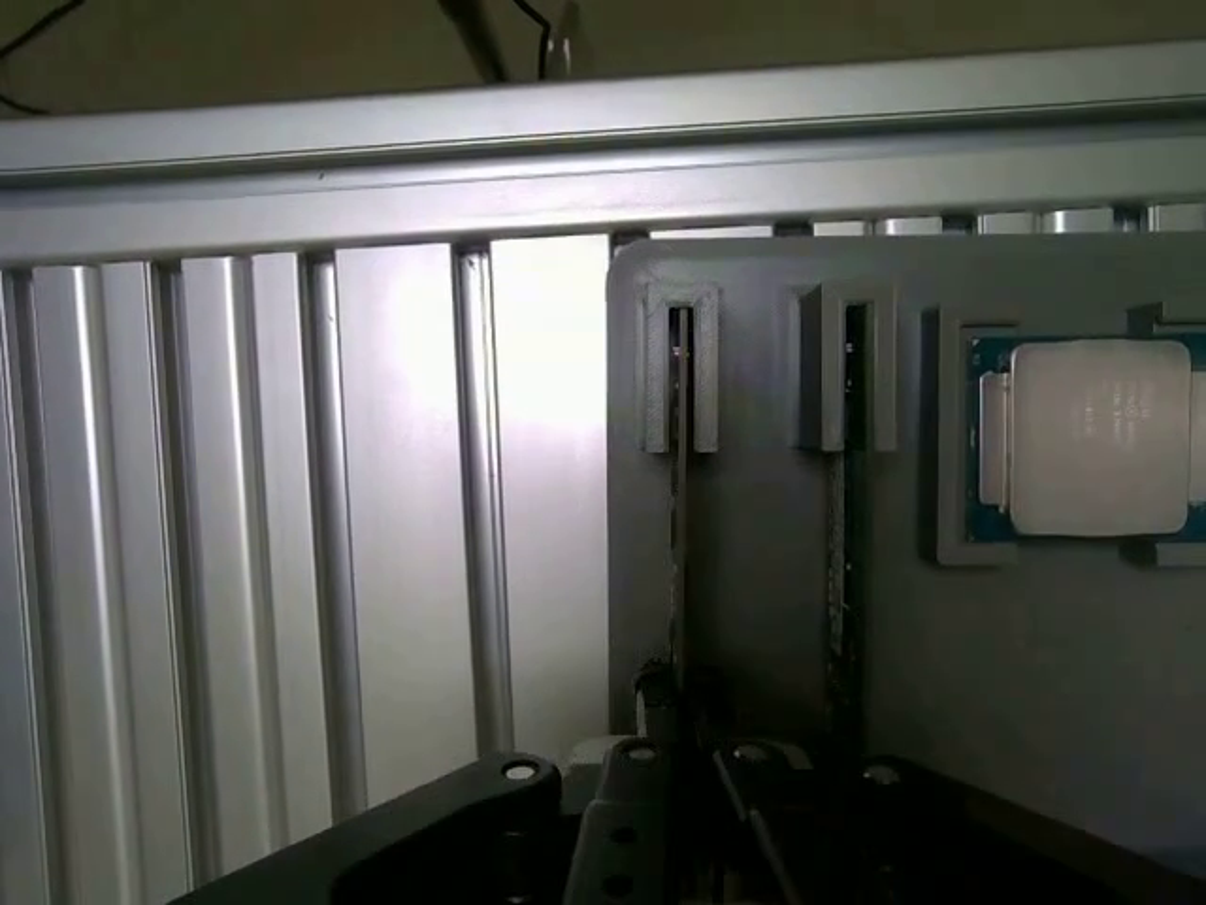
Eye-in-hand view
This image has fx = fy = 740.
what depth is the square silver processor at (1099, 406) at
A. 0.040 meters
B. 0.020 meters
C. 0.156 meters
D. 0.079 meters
C
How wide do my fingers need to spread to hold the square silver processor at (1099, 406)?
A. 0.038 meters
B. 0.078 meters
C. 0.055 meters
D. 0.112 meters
A
